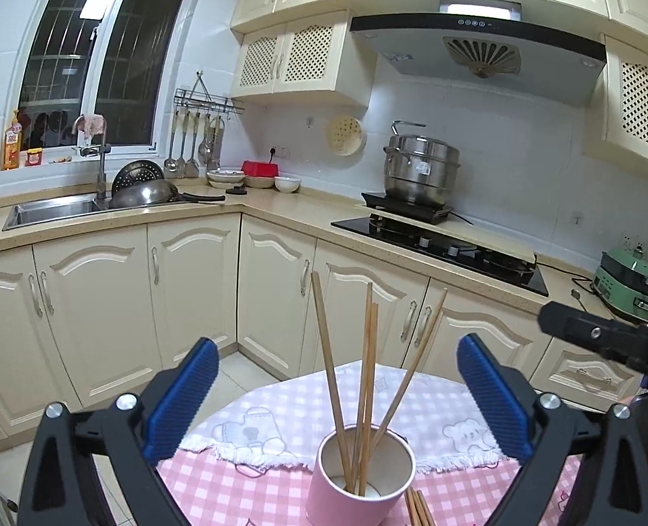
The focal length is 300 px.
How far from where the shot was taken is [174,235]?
0.986 m

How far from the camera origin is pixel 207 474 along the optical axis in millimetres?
243

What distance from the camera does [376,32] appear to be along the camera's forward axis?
807 millimetres

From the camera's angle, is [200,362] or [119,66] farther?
[119,66]

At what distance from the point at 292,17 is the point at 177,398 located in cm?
166.6

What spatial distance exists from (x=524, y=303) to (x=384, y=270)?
1.405 feet

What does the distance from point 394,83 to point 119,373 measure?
1807 mm

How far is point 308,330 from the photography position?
1.132 m

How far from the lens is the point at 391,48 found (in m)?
0.955

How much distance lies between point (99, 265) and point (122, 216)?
0.577 ft

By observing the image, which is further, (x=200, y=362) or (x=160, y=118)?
(x=160, y=118)

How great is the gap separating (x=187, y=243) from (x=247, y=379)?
700 mm

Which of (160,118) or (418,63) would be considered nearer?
(418,63)

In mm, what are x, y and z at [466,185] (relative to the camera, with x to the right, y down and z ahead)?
(642, -351, 1195)

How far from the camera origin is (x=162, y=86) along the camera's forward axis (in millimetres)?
1213

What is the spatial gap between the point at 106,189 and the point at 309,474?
135.9 centimetres

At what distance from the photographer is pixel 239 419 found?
0.331 metres

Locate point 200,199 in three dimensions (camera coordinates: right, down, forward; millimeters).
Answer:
(-490, -248, 1087)

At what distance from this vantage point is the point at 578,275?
0.928 meters

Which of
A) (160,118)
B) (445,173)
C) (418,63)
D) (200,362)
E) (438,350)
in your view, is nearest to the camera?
(200,362)

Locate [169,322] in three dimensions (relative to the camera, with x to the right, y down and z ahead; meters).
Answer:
(-0.628, 0.244, 1.073)

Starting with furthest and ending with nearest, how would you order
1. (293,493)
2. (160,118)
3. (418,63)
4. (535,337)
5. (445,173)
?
1. (160,118)
2. (418,63)
3. (445,173)
4. (535,337)
5. (293,493)

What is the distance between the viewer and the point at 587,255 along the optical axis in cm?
90.8
